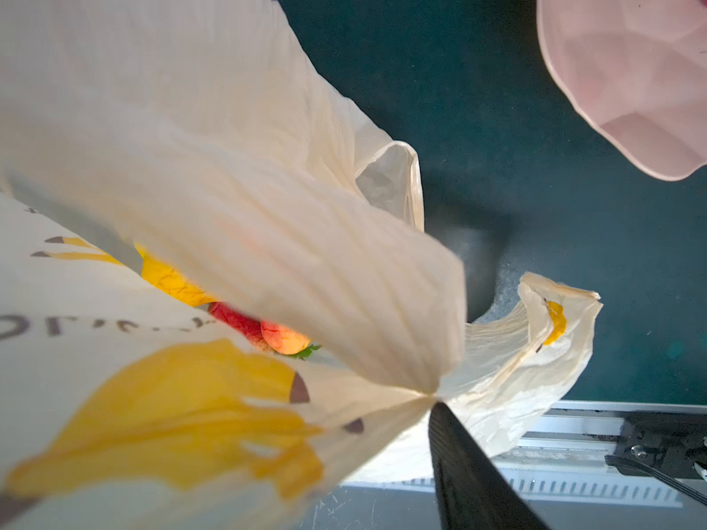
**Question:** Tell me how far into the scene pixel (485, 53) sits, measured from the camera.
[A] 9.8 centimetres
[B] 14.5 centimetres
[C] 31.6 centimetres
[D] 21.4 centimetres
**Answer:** D

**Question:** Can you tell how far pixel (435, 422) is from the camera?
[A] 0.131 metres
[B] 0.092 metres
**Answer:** B

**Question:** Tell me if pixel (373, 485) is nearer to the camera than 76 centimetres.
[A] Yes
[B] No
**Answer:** A

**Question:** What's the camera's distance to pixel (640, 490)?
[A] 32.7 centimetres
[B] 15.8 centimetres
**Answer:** A

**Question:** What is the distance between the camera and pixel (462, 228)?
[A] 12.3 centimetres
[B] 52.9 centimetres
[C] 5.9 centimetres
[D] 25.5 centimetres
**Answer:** D

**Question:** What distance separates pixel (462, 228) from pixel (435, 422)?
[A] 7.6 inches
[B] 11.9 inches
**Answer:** A

